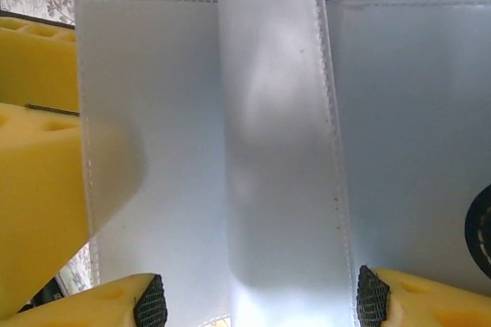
- Find the gripper displacement, left-right and up-down in the camera view, that aligns it with the raised sleeve @ (x=280, y=129).
[a] right: 0.5 centimeters, down: 2.9 centimeters
[b] right: 0.5 centimeters, up: 2.9 centimeters
- [b] right: 0.5 centimeters, up: 2.9 centimeters
- how far ahead along the gripper direction is the raised sleeve @ (x=280, y=129)
[a] 1.5 centimeters
[b] 2.7 centimeters
- [b] 2.7 centimeters
